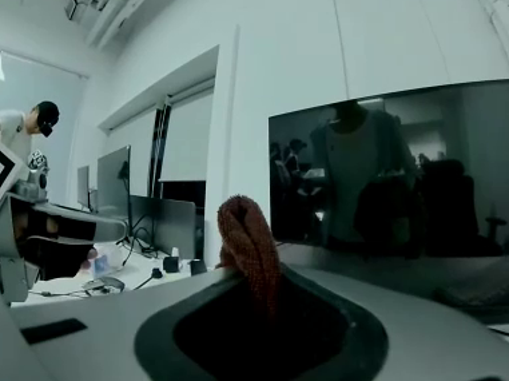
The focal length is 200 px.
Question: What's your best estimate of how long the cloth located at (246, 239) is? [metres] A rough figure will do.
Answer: around 0.05 m

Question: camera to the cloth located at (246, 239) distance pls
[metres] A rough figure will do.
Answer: 0.07 m from the camera.

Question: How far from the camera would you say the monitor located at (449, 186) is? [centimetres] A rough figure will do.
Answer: It's about 24 cm away.

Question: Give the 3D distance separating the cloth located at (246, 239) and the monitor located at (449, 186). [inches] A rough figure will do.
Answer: About 12 in.

